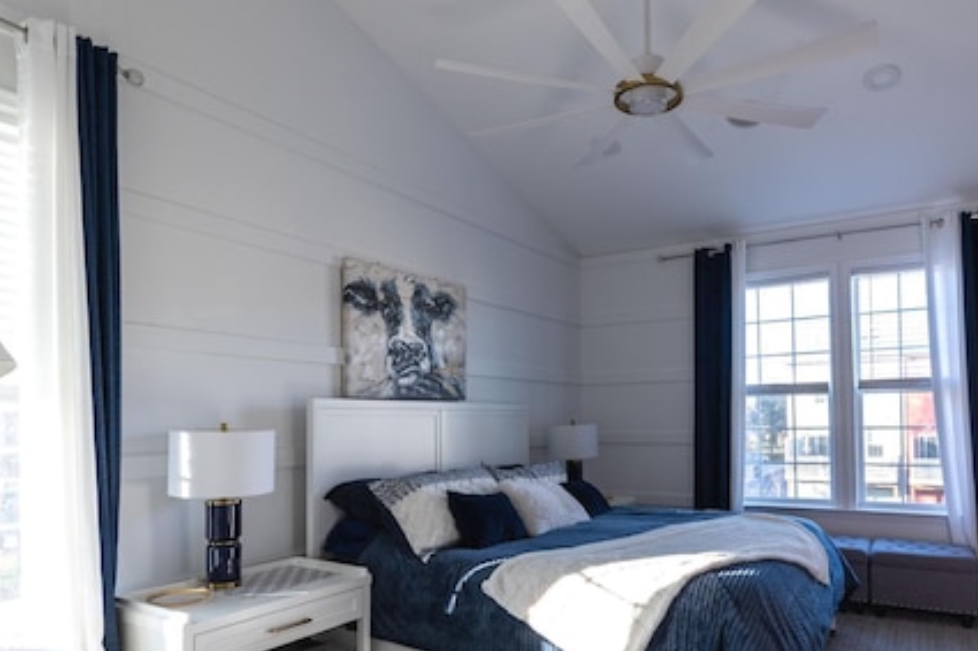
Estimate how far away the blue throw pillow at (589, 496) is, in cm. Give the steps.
Opposite edges: (570, 478), (603, 514)
Physical size ~ 30.7 cm
Size in pixels = sqrt((603 - 570)**2 + (514 - 478)**2) = 49 px
Focal length ~ 650 px
Depth = focal length * physical size / size in pixels = 650 * 30.7 / 49 = 407.2 cm
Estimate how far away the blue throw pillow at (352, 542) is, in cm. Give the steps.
Opposite edges: (358, 519), (337, 562)
Physical size ~ 23.0 cm
Size in pixels = sqrt((358 - 337)**2 + (562 - 519)**2) = 48 px
Depth = focal length * physical size / size in pixels = 650 * 23.0 / 48 = 311.5 cm
